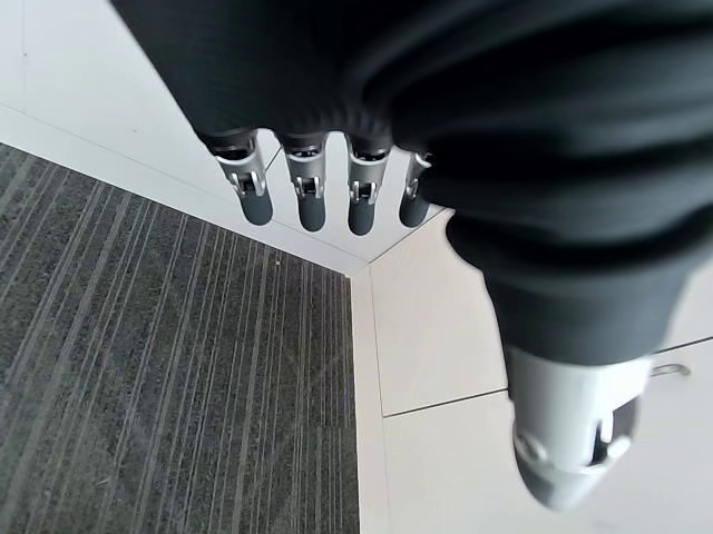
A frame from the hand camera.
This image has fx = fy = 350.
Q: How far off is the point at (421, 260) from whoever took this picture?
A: 31.4 in or so.
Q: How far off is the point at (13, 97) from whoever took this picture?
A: 21.5 in or so.
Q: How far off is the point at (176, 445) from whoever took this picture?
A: 21.8 in or so.
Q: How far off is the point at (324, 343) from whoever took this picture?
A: 32.2 in or so.
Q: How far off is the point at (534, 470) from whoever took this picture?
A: 2.8 in or so.
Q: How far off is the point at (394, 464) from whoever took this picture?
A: 27.5 in or so.
